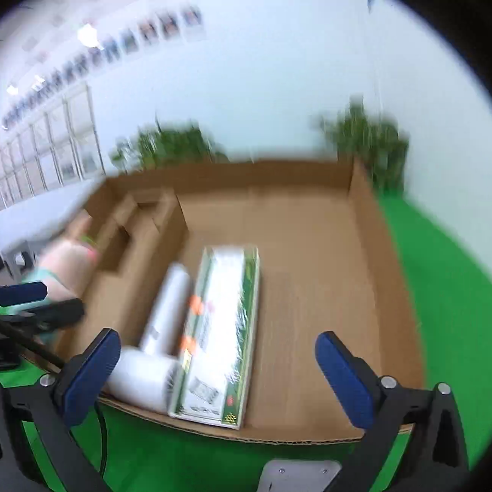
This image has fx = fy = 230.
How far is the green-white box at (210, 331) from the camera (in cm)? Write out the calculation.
True span ≈ 6.4 cm
Edges: (184, 327), (255, 340)
Span in the image = √((255 - 184)² + (340 - 327)²) = 72 px
Distance = focal length · true span / span in the image = 230 · 6.4 / 72 = 20.4 cm
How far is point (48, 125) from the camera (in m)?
1.150
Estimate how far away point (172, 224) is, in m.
0.284
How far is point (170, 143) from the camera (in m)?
0.904
